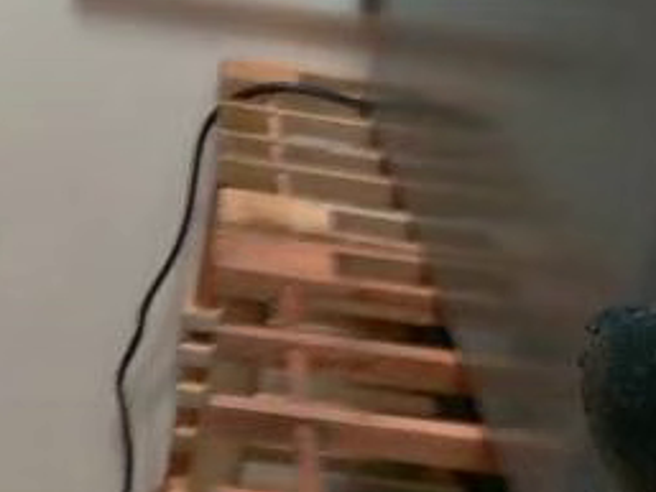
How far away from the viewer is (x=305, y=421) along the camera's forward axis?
340 millimetres

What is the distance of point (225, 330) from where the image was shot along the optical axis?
384mm

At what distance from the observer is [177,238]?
0.720m

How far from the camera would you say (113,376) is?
0.777 m

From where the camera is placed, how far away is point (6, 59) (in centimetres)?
65.7

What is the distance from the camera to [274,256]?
17.17 inches

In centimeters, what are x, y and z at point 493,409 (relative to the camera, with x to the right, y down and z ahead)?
(5.2, 5.2, 34.2)

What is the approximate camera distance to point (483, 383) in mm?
357

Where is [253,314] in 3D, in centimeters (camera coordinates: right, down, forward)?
(-3.3, 2.9, 43.2)

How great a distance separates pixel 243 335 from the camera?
1.253 feet

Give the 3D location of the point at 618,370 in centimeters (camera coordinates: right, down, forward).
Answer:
(2.7, 1.2, 10.1)

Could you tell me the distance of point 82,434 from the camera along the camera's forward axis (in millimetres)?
802
